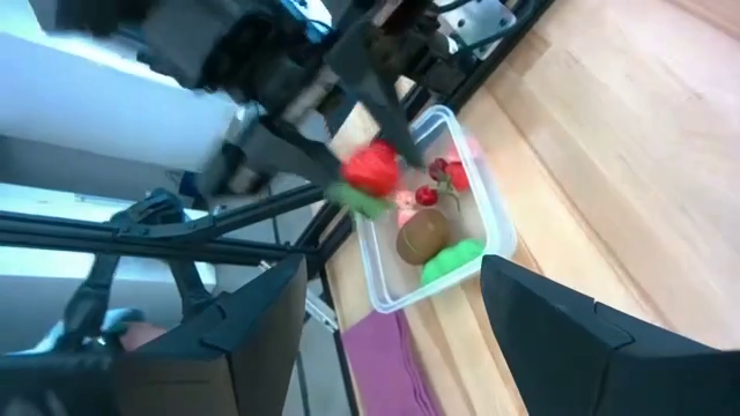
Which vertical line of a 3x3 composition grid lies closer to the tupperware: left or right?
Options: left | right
right
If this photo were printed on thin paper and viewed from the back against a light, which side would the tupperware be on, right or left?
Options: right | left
left
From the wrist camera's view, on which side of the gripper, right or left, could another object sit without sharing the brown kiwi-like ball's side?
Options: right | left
left
